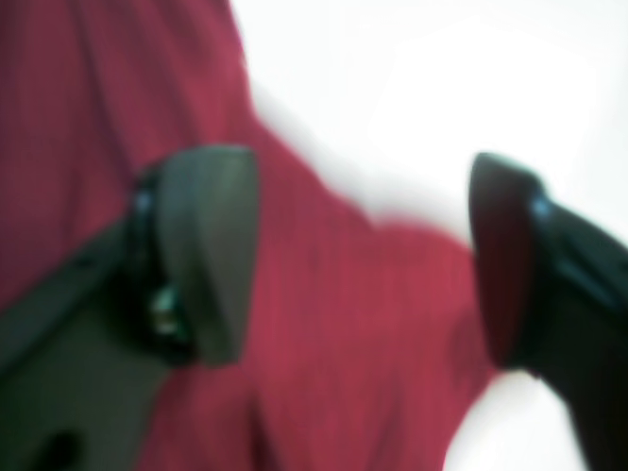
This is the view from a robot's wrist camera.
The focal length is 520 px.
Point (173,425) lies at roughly 19 cm from the camera.
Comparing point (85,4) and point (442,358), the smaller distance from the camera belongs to point (85,4).
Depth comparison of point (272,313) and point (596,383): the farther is point (272,313).
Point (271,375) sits 21 cm from the camera.
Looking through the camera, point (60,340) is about 7 cm away.
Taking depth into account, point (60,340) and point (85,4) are 15 cm apart.
